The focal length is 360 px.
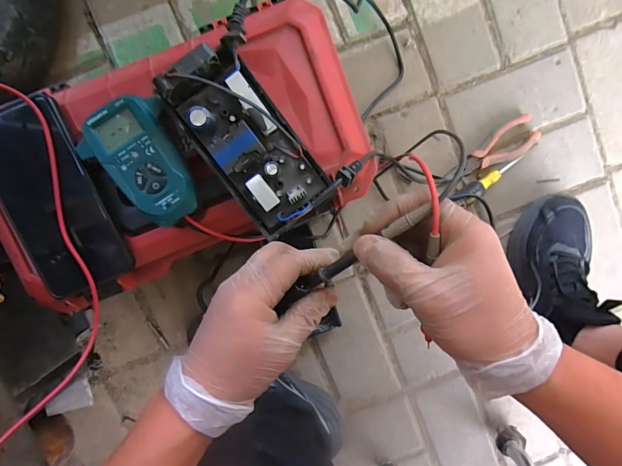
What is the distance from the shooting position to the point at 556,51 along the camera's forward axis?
513 millimetres

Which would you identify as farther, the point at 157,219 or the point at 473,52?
the point at 473,52

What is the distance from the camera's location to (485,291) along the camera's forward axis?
20.0 centimetres

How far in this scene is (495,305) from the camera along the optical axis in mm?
200

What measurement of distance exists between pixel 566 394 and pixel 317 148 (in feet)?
0.824

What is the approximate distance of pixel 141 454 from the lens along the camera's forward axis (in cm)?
21.8

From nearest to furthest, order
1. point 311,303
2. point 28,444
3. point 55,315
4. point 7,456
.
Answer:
point 311,303, point 7,456, point 28,444, point 55,315

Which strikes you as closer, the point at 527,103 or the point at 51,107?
the point at 51,107

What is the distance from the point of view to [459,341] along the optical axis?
8.21 inches

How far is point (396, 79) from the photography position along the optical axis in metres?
0.511

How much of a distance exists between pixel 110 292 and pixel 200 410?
7.69 inches

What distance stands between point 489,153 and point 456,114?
0.074 meters

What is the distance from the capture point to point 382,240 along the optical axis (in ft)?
0.740

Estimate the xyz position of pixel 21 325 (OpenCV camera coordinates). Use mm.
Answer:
(-342, 109, 430)

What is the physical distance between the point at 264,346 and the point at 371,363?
1.179 feet

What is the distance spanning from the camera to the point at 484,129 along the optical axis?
528 millimetres

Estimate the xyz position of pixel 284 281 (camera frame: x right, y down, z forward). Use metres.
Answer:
(-0.017, 0.032, 0.242)

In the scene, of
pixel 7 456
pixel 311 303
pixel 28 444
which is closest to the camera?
pixel 311 303

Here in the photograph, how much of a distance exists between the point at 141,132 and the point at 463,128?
16.96 inches

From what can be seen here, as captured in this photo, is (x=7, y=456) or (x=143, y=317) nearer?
(x=7, y=456)

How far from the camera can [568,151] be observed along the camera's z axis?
20.92 inches

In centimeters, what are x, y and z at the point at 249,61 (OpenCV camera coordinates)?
(-5.4, -15.2, 32.2)

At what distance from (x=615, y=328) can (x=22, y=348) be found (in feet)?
2.218
